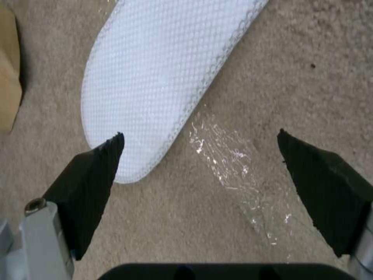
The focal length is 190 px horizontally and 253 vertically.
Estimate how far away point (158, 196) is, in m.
0.196
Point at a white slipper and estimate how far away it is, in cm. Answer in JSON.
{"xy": [162, 74], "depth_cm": 17.3}
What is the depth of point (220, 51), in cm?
15.2
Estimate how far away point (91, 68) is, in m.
0.206
